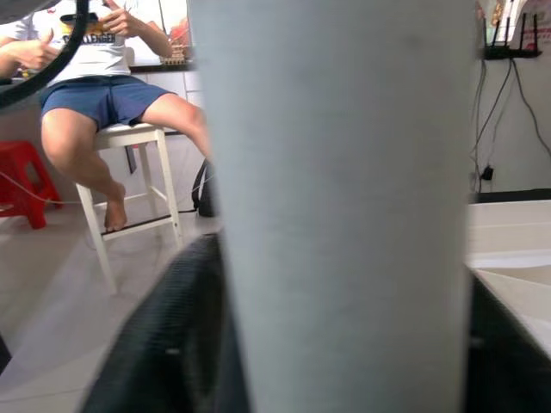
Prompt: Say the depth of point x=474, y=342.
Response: Around 6.0 cm.

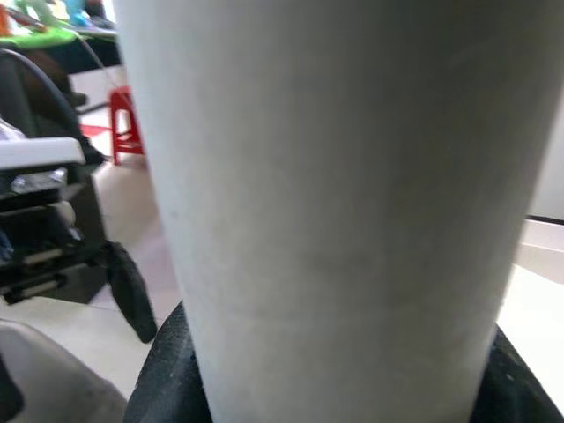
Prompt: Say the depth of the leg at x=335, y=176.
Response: Around 4.4 cm.

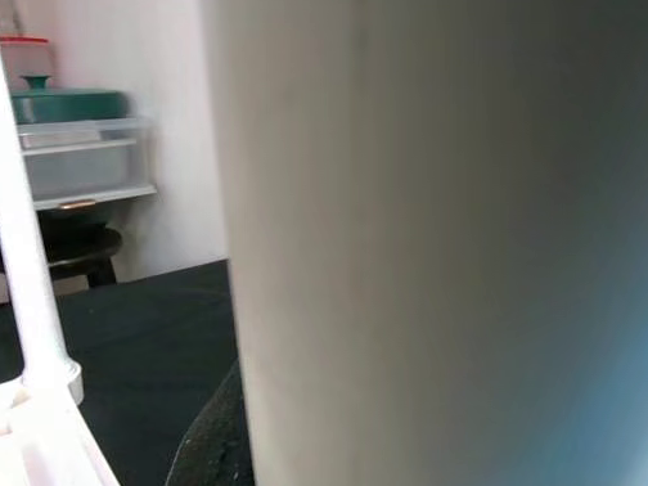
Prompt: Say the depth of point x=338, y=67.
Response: Around 5.1 cm.

